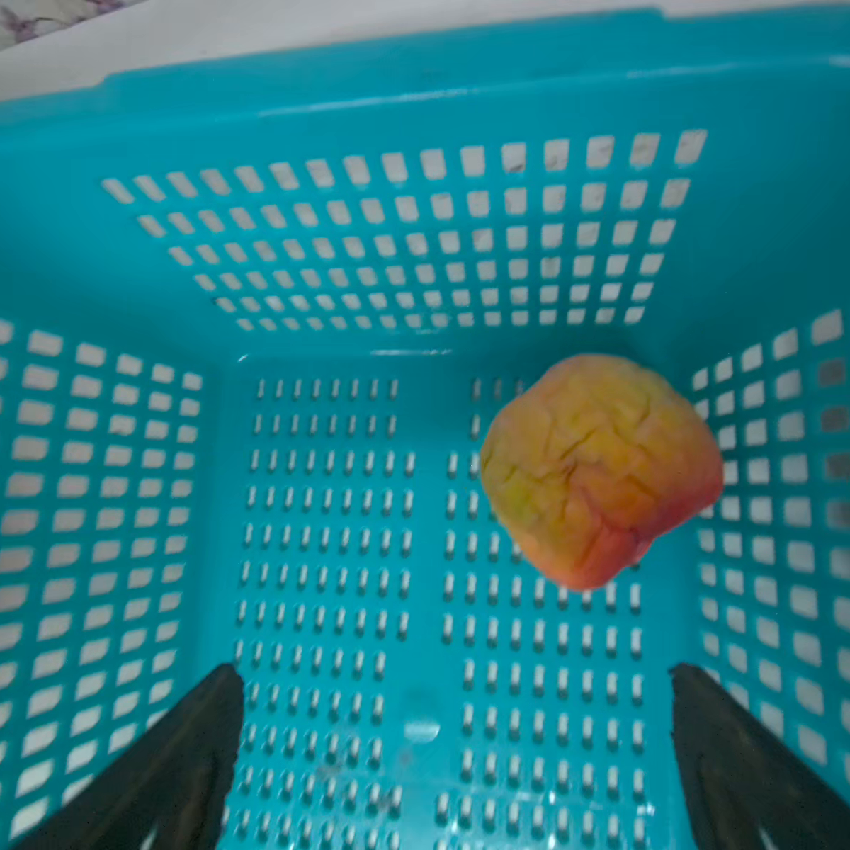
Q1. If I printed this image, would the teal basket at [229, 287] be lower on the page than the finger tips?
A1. No.

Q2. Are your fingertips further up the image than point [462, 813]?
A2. Yes.

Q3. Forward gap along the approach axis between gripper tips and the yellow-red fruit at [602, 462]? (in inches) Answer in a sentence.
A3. Along where the gripper points, the separation between its tips and the yellow-red fruit at [602, 462] is 2 inches.

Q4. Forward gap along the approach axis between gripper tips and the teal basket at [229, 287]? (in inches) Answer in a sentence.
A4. Along where the gripper points, the separation between its tips and the teal basket at [229, 287] is 5 inches.

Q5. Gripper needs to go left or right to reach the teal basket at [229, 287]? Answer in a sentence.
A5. Relative to the end effector, the teal basket at [229, 287] falls on the left.

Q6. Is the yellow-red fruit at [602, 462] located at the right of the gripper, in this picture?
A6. Yes

